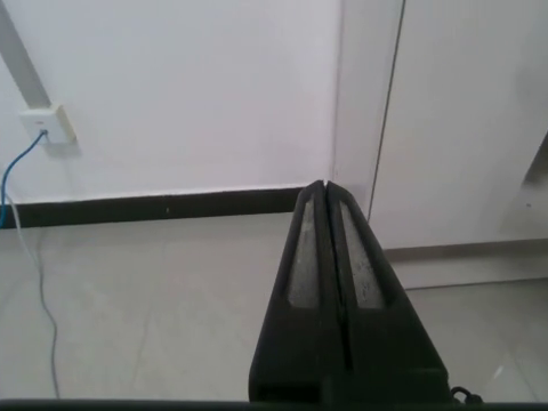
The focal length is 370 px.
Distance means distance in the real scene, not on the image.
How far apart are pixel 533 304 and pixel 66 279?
2.917 feet

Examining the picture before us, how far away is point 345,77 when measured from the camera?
1.948 feet

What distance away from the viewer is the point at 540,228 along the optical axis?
62.0 centimetres

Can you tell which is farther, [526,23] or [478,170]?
[478,170]

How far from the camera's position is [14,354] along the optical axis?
639mm

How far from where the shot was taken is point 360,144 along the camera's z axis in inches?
20.66

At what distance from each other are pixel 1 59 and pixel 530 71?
0.768 meters

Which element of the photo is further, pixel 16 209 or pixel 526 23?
pixel 16 209

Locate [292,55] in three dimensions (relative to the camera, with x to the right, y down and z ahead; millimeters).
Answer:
(32, -255, 637)

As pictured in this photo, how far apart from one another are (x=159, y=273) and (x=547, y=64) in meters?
0.696

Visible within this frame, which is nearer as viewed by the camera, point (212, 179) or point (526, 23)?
point (526, 23)

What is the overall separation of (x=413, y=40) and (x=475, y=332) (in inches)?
19.99

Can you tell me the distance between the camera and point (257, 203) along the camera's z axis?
2.697 feet

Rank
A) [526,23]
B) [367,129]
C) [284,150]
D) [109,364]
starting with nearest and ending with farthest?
[526,23], [367,129], [109,364], [284,150]

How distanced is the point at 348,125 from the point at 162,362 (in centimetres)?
48.9

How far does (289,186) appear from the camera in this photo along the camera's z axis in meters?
0.806

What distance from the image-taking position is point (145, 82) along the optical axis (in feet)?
2.157

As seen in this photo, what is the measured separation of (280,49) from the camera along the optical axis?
0.630 metres

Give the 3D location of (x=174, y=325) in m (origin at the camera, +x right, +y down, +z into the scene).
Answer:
(-0.175, 0.211, 0.660)

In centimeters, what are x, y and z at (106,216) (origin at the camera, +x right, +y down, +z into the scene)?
(-35.8, 2.3, 81.9)

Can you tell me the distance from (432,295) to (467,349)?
4.40 inches

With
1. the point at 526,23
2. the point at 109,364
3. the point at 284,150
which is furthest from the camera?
the point at 284,150

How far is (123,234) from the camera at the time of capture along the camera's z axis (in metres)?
0.814
